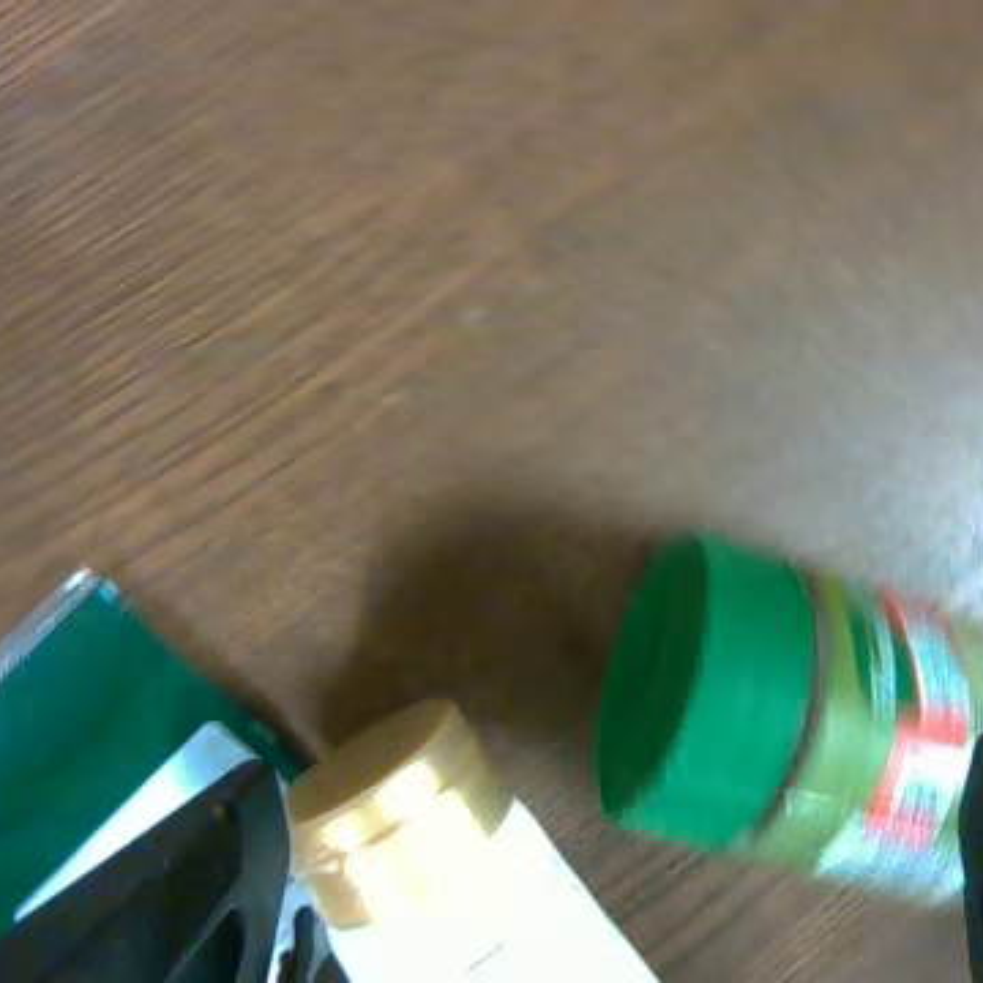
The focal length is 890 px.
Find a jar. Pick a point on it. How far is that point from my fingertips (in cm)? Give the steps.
Where the fingertips would meet: pixel (594, 807), depth ≈ 9.5 cm
Jar: pixel (804, 694), depth ≈ 17.5 cm
Forward = object depth - fingertip depth = 17.5 - 9.5 = 8.0 cm
Right of the fingertips ≈ 4.1 cm
Down from the fingertips ≈ 0.6 cm
Distance = √(forward² + right² + down²) = √(8.0² + 4.1² + 0.6²) = 9.0 cm
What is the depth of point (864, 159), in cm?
24.3
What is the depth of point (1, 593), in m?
0.204
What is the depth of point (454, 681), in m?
0.226
